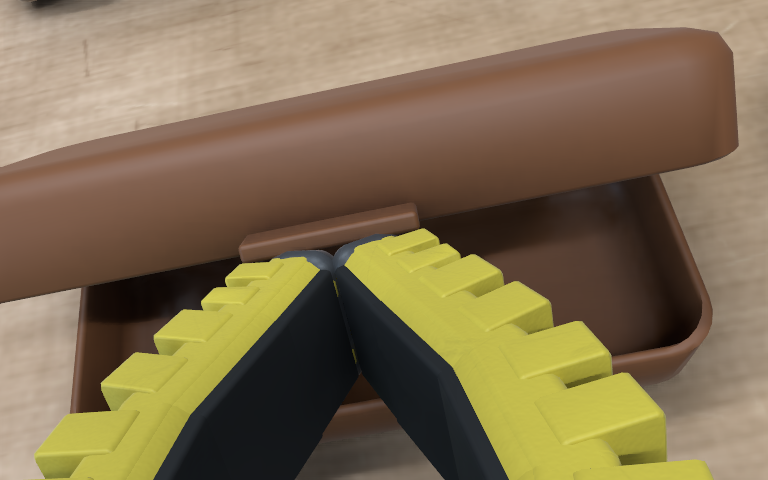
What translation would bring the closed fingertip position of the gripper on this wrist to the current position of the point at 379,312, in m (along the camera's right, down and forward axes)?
(0.007, -0.003, -0.028)

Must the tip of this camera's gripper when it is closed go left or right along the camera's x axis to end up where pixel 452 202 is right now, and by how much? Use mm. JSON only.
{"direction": "right", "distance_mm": 21}

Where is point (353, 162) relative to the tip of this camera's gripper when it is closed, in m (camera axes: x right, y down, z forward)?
(0.001, -0.030, -0.002)

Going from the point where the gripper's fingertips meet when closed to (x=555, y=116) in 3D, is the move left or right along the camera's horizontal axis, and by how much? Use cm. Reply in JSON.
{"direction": "right", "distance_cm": 4.1}

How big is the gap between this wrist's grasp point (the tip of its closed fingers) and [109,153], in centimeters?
6.0

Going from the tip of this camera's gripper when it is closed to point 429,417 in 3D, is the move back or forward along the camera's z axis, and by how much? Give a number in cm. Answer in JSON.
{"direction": "back", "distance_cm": 3.4}

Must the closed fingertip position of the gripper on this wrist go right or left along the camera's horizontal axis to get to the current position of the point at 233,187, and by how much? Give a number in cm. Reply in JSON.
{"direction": "left", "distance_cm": 2.3}

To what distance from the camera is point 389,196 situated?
140 millimetres

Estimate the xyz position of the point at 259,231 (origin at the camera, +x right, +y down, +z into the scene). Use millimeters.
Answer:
(-26, -2, 142)

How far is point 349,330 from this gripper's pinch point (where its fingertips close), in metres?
0.005

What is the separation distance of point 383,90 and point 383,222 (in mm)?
36

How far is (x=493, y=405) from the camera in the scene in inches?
3.31

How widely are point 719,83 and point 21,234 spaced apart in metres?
0.144

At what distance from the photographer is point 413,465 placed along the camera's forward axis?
0.199 meters

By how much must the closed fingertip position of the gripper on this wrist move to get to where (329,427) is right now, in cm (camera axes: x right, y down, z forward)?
(-0.8, 3.7, 4.7)

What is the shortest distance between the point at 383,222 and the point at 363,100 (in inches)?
1.03

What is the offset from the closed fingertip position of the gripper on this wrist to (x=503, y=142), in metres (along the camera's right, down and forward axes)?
(0.031, -0.034, -0.003)

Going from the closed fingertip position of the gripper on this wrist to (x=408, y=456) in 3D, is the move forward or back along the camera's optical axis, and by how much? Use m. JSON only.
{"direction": "forward", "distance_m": 0.061}

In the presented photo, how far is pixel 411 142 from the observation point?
137 millimetres

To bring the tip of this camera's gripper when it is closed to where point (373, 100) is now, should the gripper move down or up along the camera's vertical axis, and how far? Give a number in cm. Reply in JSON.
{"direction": "up", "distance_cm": 4.3}
